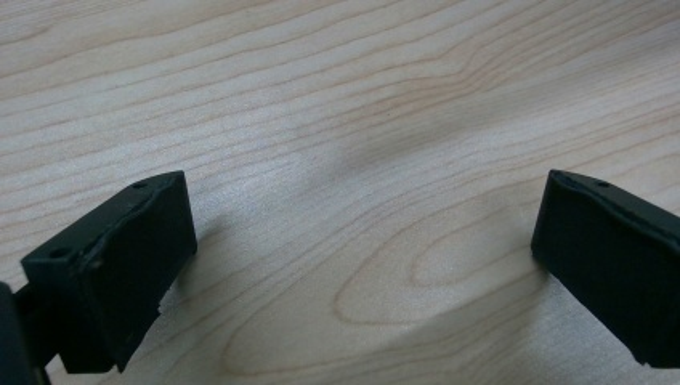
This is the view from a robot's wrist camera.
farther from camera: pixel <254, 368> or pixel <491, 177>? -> Pixel <491, 177>
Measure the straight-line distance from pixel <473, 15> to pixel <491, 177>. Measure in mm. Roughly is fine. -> About 71 millimetres
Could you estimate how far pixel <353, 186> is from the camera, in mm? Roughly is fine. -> About 106 millimetres
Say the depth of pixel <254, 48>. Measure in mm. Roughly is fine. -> About 127 millimetres
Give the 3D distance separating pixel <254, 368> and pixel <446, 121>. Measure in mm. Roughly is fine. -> About 93 millimetres
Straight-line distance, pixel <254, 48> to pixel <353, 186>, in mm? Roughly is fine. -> About 65 millimetres
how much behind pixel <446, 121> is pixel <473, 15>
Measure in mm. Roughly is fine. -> About 20 millimetres
